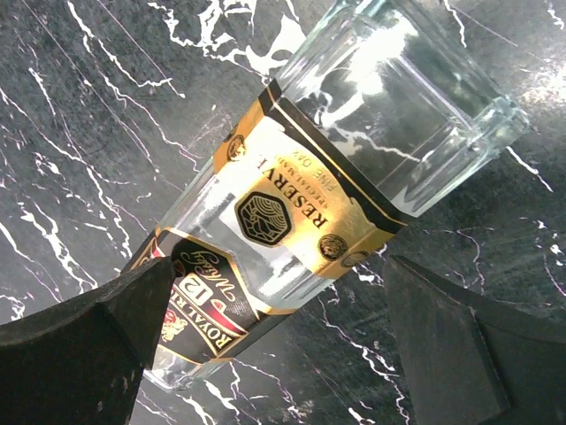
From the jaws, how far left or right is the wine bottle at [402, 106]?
Right 35 millimetres.

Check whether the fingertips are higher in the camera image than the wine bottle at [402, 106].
No.

